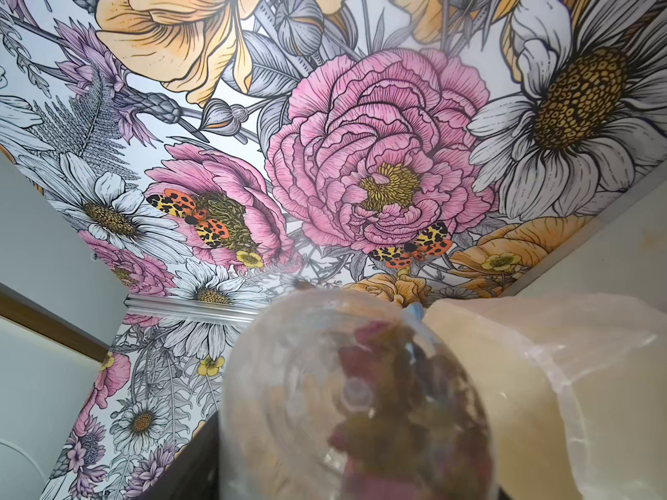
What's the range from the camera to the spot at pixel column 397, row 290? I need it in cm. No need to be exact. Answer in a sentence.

The range from the camera to the spot at pixel column 397, row 290 is 67 centimeters.

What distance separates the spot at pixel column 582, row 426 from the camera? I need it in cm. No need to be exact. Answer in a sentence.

The depth of the spot at pixel column 582, row 426 is 12 centimeters.

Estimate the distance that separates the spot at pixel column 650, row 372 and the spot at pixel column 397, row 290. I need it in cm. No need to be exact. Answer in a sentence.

The spot at pixel column 650, row 372 and the spot at pixel column 397, row 290 are 55 centimeters apart.

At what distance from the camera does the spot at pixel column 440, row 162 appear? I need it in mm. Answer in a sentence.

From where the picture was taken, the spot at pixel column 440, row 162 is about 404 millimeters away.

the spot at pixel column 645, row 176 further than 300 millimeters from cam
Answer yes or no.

Yes

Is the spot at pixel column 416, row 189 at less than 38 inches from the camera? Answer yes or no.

Yes

